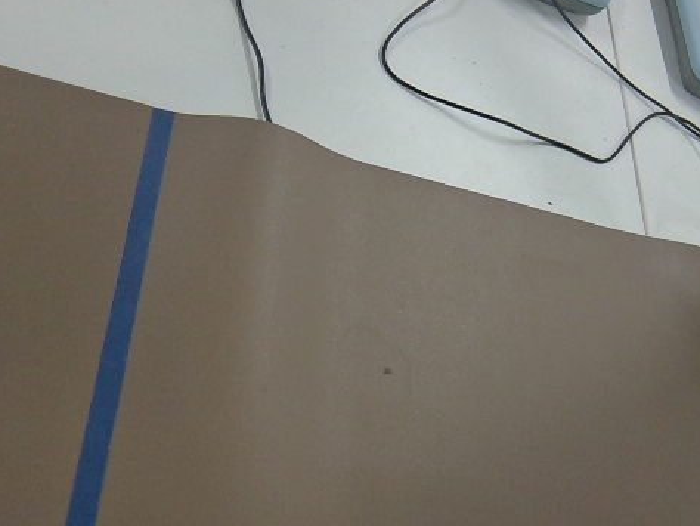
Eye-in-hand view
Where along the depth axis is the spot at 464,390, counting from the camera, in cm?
That's 33.3 centimeters.
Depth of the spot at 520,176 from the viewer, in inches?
I'd say 22.1 inches.
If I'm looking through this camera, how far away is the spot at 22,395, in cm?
26.7 centimeters, roughly.
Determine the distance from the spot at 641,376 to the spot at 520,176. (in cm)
Somewhere around 23.0 centimeters.
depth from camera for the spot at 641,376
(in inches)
Looks like 14.8 inches.
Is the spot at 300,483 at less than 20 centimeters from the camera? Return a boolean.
false
